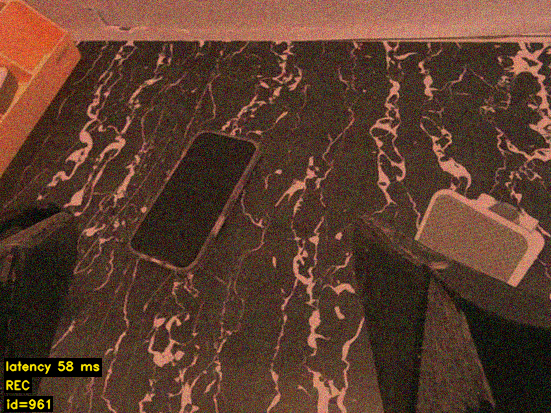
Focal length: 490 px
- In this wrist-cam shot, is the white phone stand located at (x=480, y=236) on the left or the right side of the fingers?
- Right.
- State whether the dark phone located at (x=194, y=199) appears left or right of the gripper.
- Left.
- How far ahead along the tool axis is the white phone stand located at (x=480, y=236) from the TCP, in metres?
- 0.079 meters.
